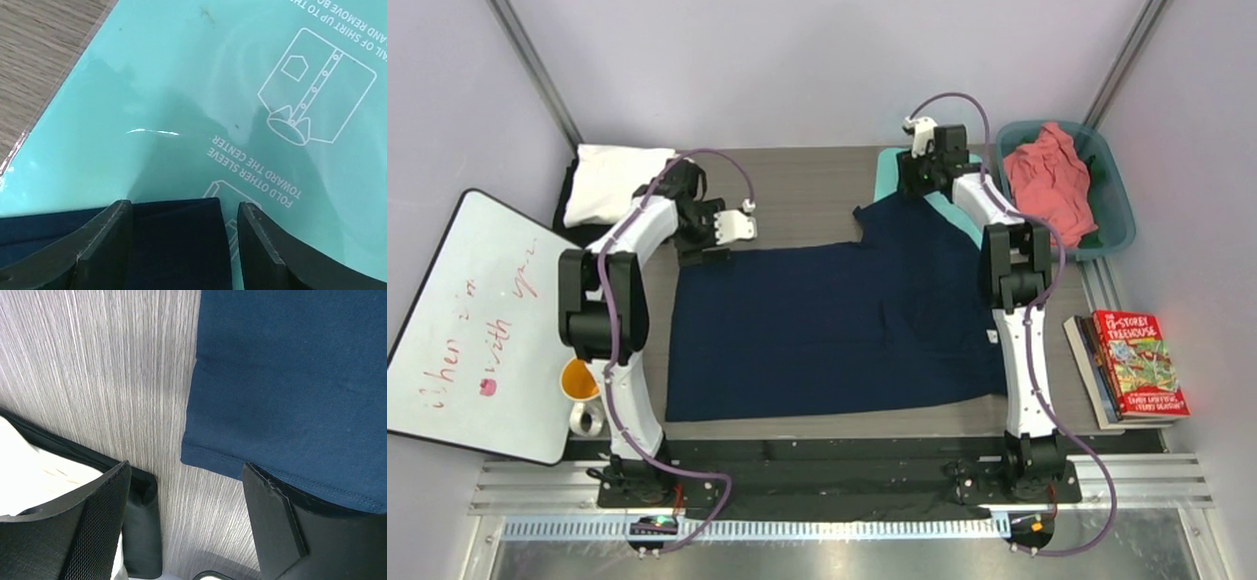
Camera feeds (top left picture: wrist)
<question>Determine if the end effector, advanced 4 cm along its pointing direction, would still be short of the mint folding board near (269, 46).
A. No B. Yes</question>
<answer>B</answer>
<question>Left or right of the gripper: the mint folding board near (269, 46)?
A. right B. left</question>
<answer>A</answer>
